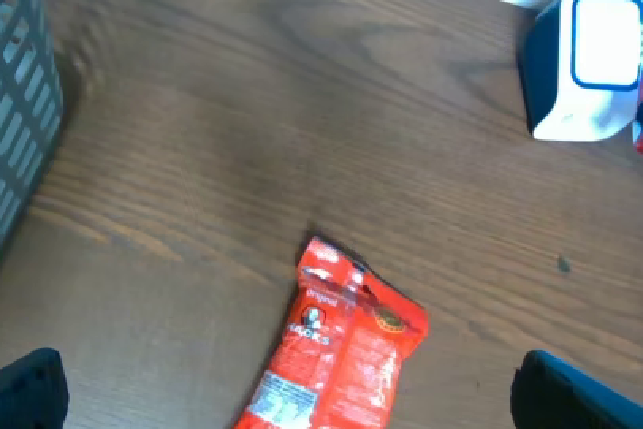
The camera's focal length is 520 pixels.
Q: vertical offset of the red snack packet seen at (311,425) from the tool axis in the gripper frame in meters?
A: down: 0.230 metres
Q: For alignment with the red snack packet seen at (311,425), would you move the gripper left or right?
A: right
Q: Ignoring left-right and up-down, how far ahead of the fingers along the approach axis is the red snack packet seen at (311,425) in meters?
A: 0.182 metres
